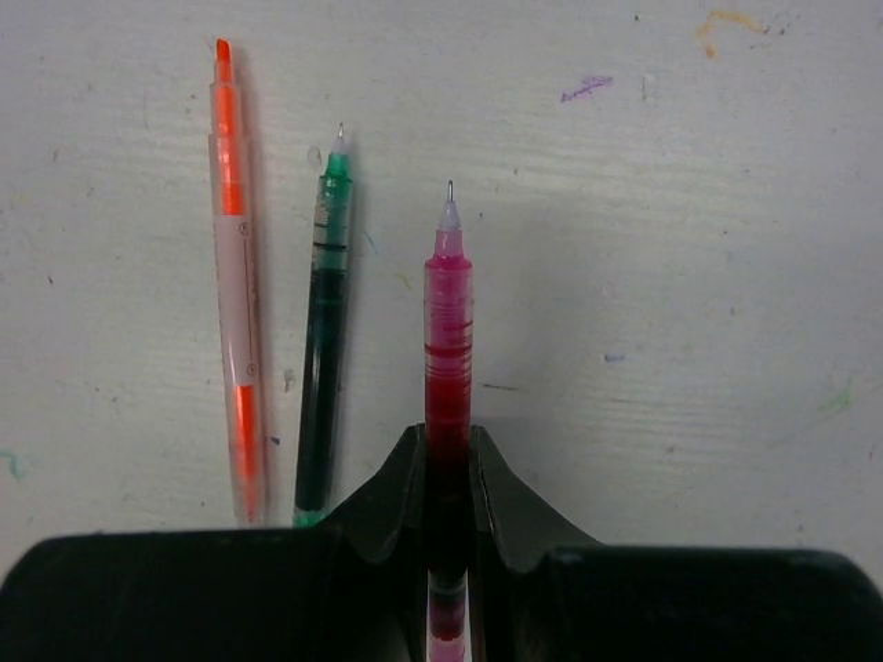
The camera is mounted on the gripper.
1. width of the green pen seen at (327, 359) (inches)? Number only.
0.4
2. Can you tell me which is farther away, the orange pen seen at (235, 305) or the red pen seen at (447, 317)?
orange pen
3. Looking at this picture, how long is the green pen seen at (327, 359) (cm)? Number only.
11.3
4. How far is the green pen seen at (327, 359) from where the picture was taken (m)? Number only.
0.153
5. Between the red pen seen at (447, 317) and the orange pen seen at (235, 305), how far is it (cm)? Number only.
7.8
